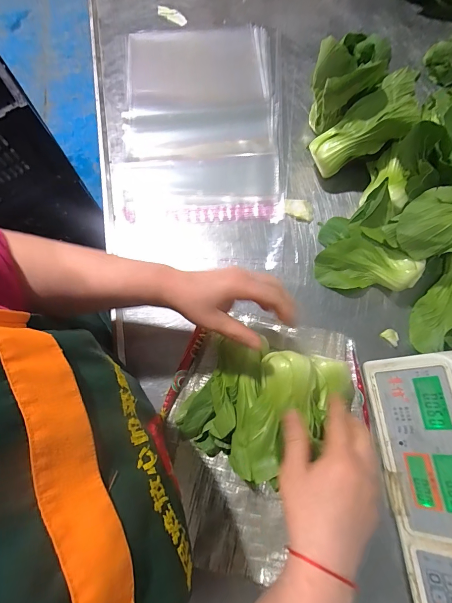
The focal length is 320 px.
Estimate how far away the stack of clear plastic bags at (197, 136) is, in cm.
53.3
